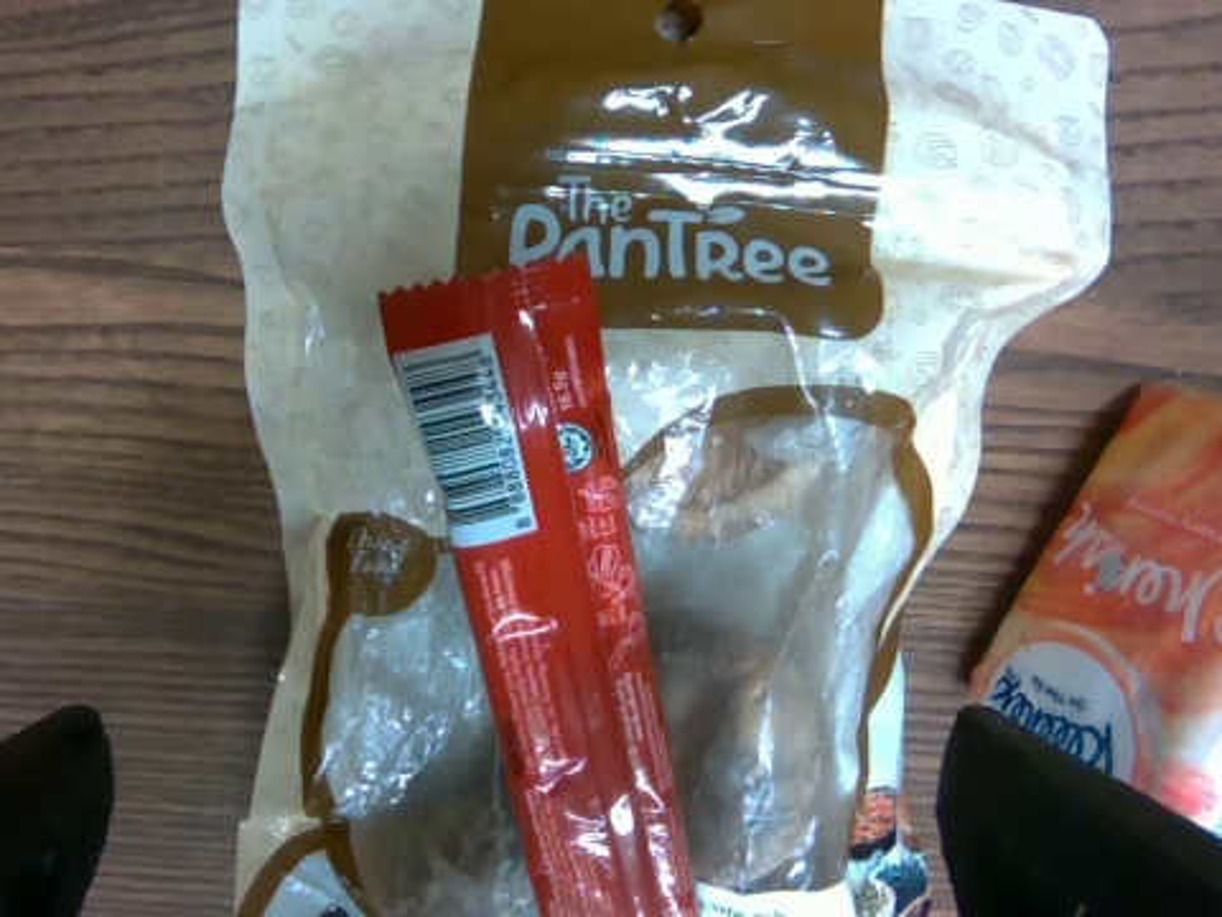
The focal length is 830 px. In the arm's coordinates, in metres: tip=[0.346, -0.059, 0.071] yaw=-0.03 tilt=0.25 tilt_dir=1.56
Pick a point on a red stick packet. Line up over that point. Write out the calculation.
Red stick packet: pixel (548, 612)
Where the gripper would land: (508, 610)
Offset right in the picture: about 0.007 m
Offset up in the picture: about 0.000 m
Picture right, in the arm's axes = (cos(yaw), sin(yaw)) = (cos(-0.03), sin(-0.03)) = (1.000, -0.030)
Picture up, in the arm's axes = (-sin(yaw), cos(yaw)) = (0.030, 1.000)
Move = offset right * picture right + offset up * picture up = 0.007 * (1.000, -0.030) + 0.000 * (0.030, 1.000) = (0.007, 0.000) m
New position = tip + move = (0.346, -0.059) + (0.007, 0.000) = (0.353, -0.059) m
Distance to move = sqrt(0.007^2 + 0.000^2) = 0.007 m
Lined up already (within 0.02 m)? 0.007 < 0.02, so yes
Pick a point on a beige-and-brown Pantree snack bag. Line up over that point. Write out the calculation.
Beige-and-brown Pantree snack bag: pixel (716, 281)
Where the gripper would land: (508, 610)
Offset right in the picture: about 0.033 m
Offset up in the picture: about 0.054 m
Picture right, in the arm's axes = (cos(yaw), sin(yaw)) = (cos(-0.03), sin(-0.03)) = (1.000, -0.030)
Picture up, in the arm's axes = (-sin(yaw), cos(yaw)) = (0.030, 1.000)
Move = offset right * picture right + offset up * picture up = 0.033 * (1.000, -0.030) + 0.054 * (0.030, 1.000) = (0.035, 0.053) m
New position = tip + move = (0.346, -0.059) + (0.035, 0.053) = (0.381, -0.006) m
Distance to move = sqrt(0.035^2 + 0.053^2) = 0.064 m
Lined up already (within 0.02 m)? 0.064 >= 0.02, so no
